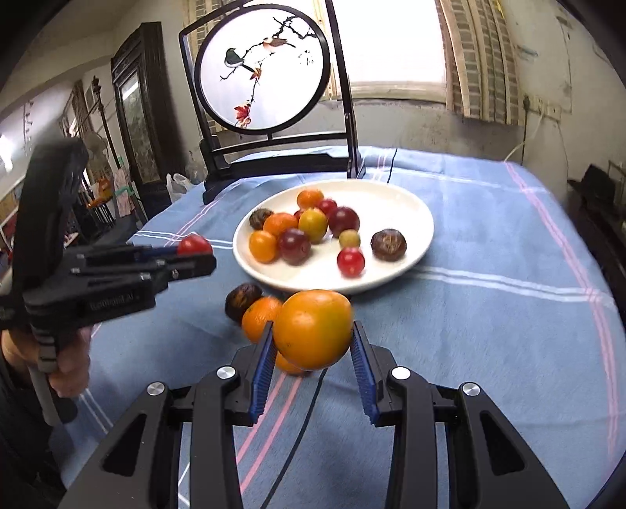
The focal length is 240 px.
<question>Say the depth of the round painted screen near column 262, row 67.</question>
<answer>Its depth is about 33.8 centimeters.</answer>
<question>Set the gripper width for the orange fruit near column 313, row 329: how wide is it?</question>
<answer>Something like 3.6 centimeters.</answer>
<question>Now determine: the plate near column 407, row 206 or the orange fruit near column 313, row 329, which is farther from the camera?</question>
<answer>I think the plate.</answer>
